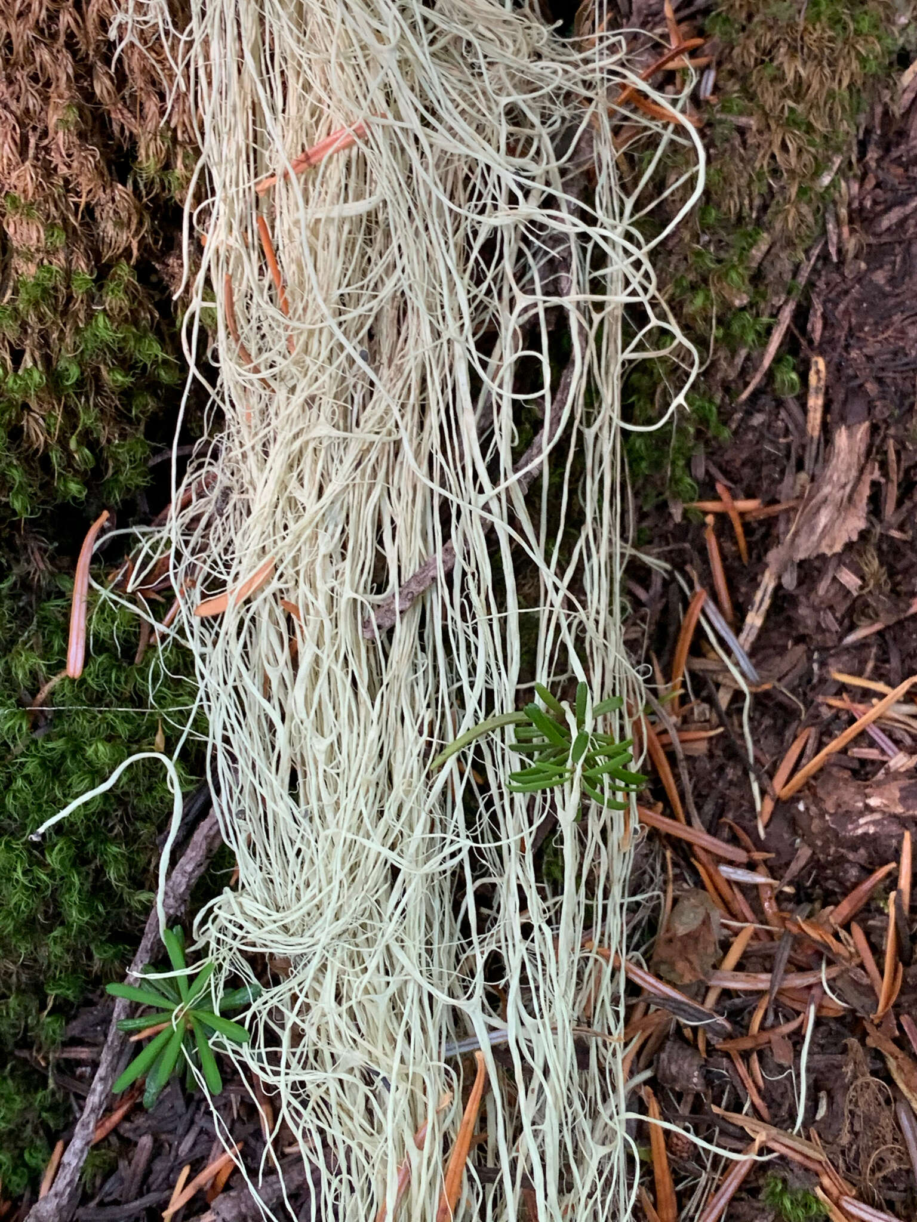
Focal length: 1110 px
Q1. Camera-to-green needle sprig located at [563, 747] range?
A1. Roughly 14.6 centimeters.

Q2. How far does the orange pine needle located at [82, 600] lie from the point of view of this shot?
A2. Roughly 16.6 centimeters.

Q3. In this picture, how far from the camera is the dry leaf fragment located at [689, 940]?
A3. Roughly 16.2 centimeters.

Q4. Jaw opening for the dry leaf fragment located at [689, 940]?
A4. Roughly 0.8 centimeters.

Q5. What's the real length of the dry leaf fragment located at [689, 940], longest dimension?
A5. Roughly 1.4 centimeters.

